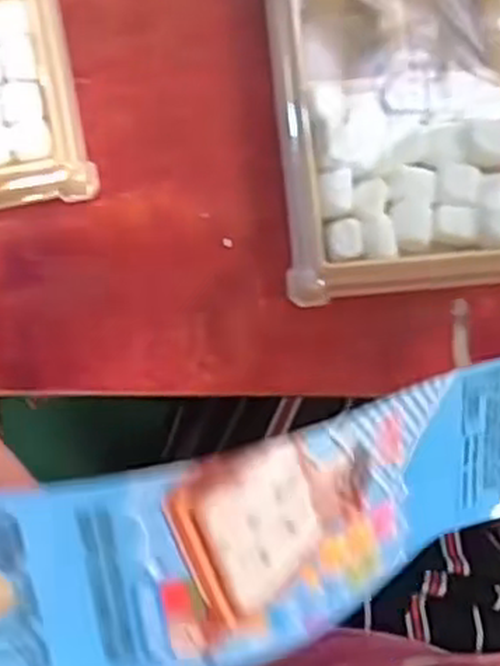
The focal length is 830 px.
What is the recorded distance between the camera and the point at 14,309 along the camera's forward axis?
0.26m

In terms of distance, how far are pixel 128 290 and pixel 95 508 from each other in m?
0.13

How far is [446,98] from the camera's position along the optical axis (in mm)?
263

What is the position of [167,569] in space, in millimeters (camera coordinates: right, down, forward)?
(-14, 40, 139)

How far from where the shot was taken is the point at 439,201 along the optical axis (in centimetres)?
26.0

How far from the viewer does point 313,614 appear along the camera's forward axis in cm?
15.0

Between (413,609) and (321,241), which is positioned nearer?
(321,241)

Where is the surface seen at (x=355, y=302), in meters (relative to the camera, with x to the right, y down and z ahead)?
(0.033, -0.009, 0.262)

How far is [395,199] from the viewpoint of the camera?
0.26m

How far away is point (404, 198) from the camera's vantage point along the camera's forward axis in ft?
0.85

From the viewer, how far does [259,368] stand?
26.2cm

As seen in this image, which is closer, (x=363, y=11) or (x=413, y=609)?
(x=363, y=11)

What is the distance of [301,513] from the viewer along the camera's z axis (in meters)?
0.15

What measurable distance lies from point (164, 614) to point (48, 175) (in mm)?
156

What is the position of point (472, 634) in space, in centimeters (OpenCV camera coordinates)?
(9.2, 12.4, 34.1)

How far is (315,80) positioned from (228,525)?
6.46 inches

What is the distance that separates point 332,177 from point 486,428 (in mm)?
103

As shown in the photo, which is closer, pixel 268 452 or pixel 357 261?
pixel 268 452

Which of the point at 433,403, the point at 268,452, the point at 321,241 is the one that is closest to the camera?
the point at 268,452

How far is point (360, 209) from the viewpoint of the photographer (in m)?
0.26

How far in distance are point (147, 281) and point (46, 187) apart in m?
0.04

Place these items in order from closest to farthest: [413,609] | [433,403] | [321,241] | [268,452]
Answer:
[268,452]
[433,403]
[321,241]
[413,609]

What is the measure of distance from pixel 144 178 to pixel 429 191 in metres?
0.09
